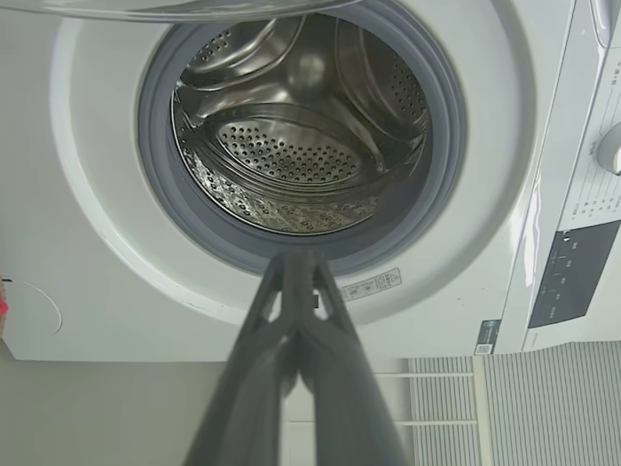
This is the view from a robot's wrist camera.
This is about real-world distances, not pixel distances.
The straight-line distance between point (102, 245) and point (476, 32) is 469 millimeters.
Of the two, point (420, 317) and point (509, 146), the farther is point (420, 317).
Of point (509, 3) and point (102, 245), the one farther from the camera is point (102, 245).
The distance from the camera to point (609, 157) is 441 millimeters.
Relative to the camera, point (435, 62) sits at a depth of 418 millimeters.
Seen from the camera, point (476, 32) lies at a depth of 400 millimeters.
